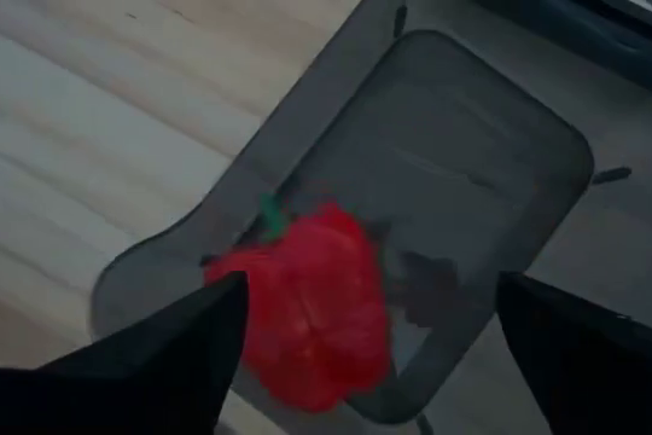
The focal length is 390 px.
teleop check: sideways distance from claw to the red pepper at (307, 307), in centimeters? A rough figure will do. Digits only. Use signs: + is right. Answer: -2
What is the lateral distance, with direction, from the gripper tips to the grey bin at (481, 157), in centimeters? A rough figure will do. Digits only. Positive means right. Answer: 6
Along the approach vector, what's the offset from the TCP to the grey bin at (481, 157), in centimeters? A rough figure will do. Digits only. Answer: 10
